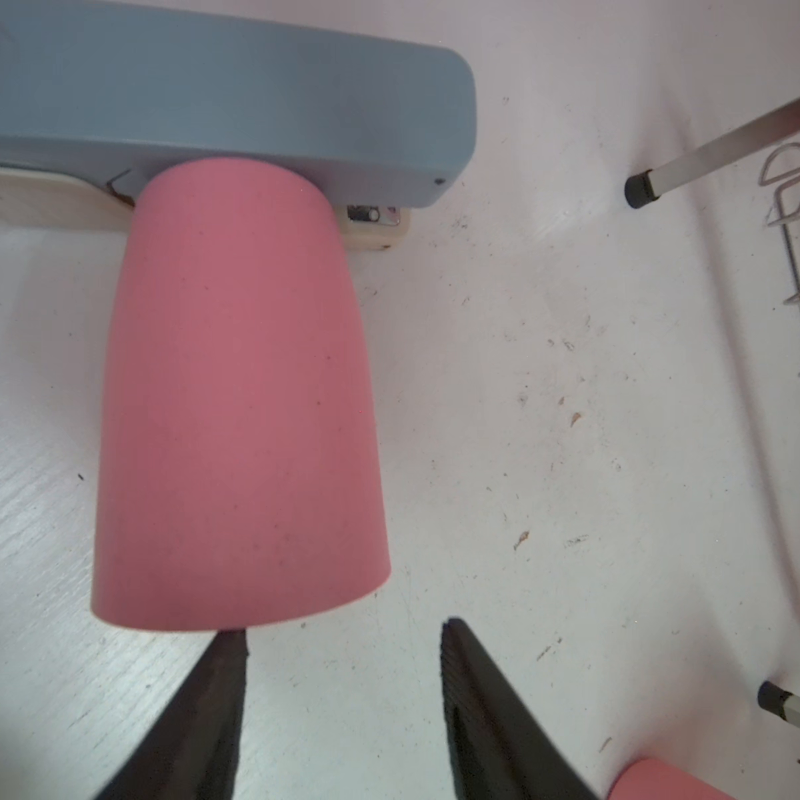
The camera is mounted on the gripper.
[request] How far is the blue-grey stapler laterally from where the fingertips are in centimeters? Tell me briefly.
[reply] Around 3.8 centimetres left.
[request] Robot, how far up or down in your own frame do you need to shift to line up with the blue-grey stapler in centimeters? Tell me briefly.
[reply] Go 9.8 centimetres up.
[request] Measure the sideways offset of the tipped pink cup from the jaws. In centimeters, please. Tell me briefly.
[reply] 2.1 centimetres left, approximately.
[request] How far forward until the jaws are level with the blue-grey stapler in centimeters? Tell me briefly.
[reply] Something like 6.8 centimetres.
